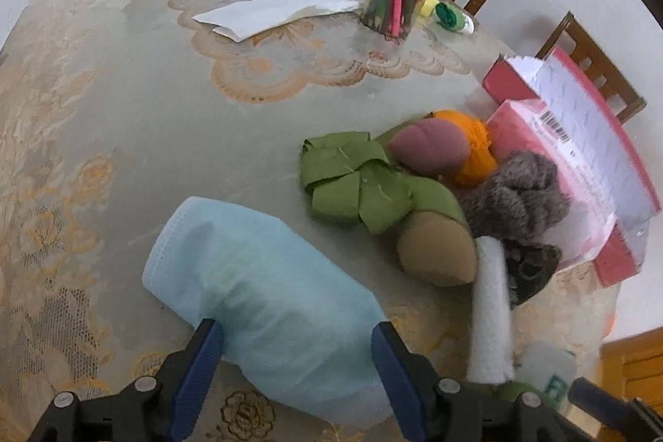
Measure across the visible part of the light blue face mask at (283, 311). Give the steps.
True size: about 6.0 cm
Endpoints: (240, 366), (326, 258)
Size in the image = sqrt((326 - 240)^2 + (366 - 258)^2) = 138 px
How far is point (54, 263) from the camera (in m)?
0.127
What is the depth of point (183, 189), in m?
0.154
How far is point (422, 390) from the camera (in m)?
0.074
